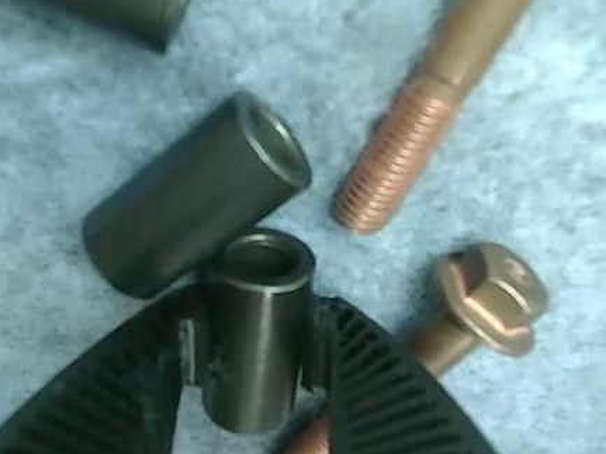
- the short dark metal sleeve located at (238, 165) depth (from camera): 90 mm
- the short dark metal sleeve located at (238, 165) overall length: 37 mm
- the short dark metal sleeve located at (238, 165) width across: 17 mm
